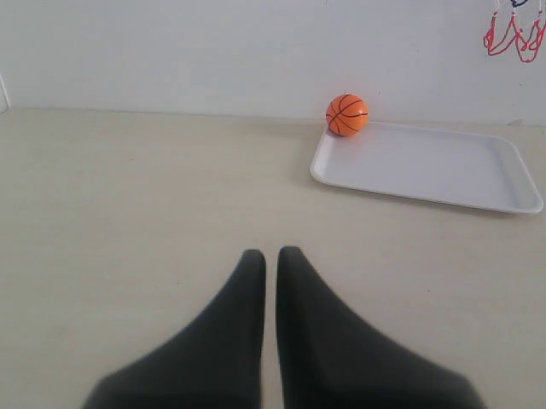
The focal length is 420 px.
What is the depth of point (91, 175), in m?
0.53
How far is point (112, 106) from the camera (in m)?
0.69
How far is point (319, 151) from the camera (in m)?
0.57
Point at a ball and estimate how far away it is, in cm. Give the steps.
Location: (347, 115)
Edges: (326, 115), (368, 115)
Size in the image = 368 - 326 = 42 px
Actual size ≈ 5.9 cm
Distance = focal length × actual size / size in the image = 420 × 5.9 / 42 = 59.0 cm
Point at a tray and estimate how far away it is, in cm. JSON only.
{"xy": [426, 166], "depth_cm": 55.2}
